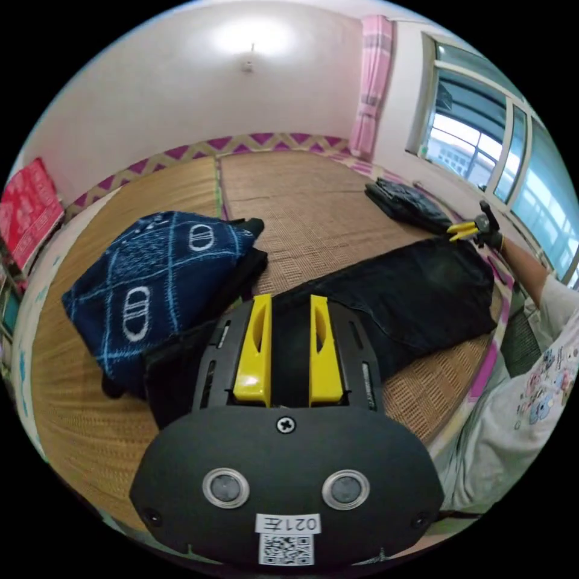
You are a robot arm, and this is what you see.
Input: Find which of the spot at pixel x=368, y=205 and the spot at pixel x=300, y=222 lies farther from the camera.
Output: The spot at pixel x=368, y=205
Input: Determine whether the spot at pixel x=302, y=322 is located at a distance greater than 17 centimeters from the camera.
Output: Yes
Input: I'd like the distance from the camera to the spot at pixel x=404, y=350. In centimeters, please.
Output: 26.0 centimeters
